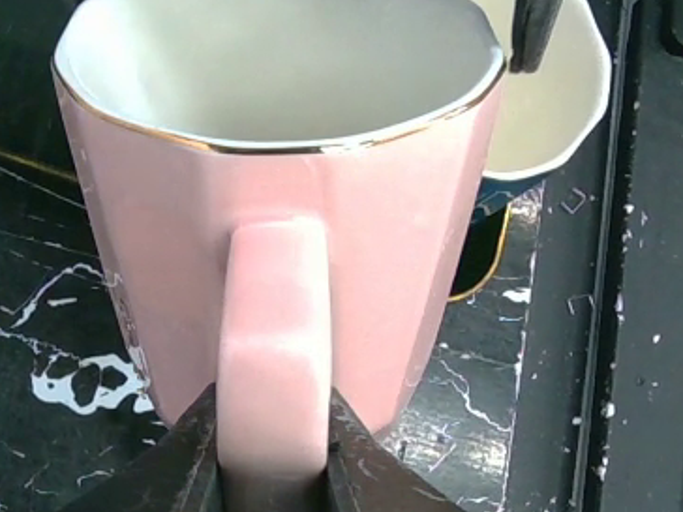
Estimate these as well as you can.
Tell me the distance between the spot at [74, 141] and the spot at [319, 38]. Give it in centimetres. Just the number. 7
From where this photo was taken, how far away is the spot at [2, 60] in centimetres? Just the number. 31
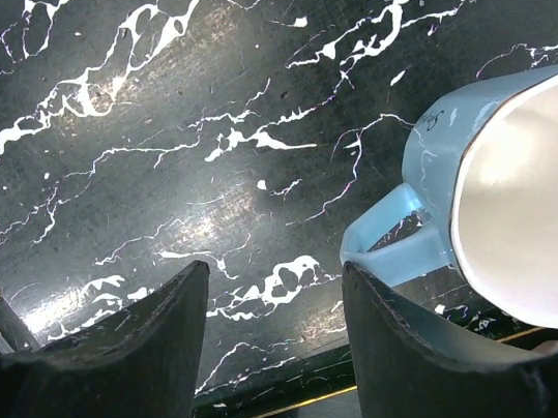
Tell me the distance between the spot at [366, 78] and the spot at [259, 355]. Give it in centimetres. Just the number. 19
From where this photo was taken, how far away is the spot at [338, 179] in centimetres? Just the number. 24
